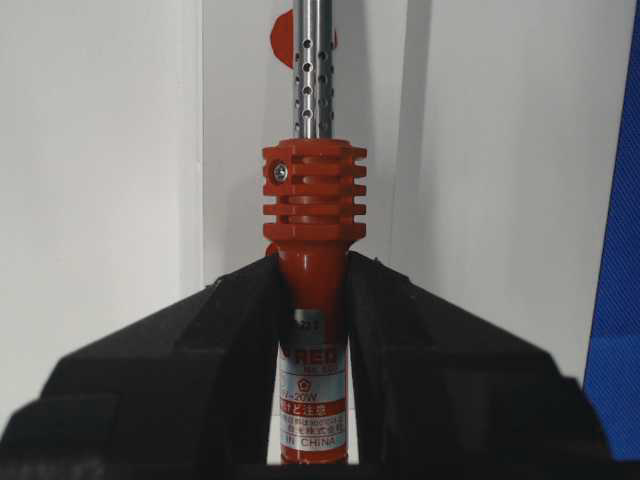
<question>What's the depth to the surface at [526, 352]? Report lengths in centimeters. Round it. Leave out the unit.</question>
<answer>8</answer>
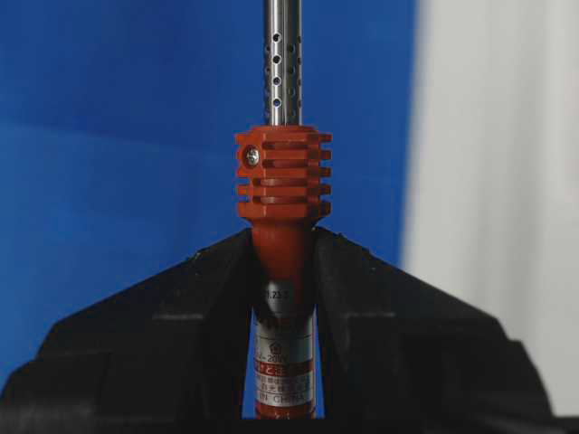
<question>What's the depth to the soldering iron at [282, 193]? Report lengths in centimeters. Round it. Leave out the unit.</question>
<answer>14</answer>
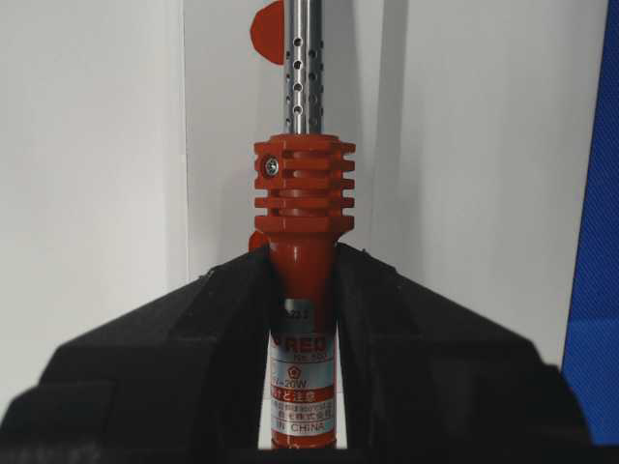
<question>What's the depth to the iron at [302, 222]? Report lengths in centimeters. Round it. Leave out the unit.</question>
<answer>14</answer>
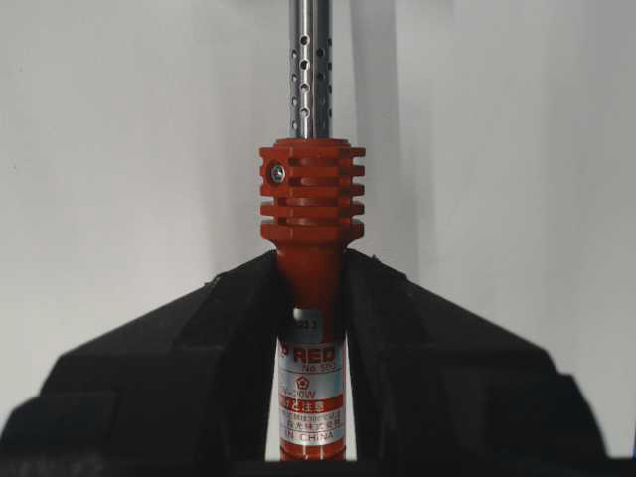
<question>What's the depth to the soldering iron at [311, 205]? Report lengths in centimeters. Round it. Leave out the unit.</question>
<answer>15</answer>
